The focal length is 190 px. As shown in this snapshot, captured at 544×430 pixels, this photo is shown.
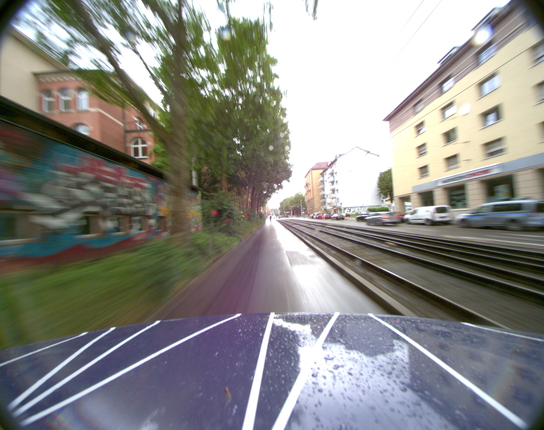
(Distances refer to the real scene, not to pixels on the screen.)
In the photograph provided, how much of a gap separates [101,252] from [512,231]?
816 inches

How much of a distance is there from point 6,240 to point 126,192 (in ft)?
12.3

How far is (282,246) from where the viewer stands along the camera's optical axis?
977 centimetres

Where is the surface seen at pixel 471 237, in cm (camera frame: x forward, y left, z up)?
(981, -1018, -102)

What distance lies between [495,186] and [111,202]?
205 feet

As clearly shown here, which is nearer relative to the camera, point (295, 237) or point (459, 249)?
point (459, 249)

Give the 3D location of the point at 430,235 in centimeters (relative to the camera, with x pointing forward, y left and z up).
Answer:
(1123, -925, -105)

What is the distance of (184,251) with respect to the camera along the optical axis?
15.0 feet

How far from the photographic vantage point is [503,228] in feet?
39.9

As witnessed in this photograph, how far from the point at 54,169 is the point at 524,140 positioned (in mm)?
27238

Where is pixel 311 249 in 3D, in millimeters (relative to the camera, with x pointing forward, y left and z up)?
(8444, -1706, -1408)

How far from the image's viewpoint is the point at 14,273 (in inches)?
191

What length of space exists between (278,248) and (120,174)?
7.95 metres

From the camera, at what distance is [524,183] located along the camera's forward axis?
14477mm

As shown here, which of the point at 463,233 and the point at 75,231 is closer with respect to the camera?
the point at 75,231

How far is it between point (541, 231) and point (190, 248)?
1784 centimetres

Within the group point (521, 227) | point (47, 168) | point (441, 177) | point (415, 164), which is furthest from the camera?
point (415, 164)

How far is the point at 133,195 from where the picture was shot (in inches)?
361

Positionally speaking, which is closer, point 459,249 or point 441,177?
point 459,249

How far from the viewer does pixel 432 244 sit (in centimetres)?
815

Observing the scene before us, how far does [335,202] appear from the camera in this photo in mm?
60101

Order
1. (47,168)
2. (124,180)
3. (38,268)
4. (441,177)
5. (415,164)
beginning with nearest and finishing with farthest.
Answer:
(38,268), (47,168), (124,180), (441,177), (415,164)

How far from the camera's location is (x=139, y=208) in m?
9.54
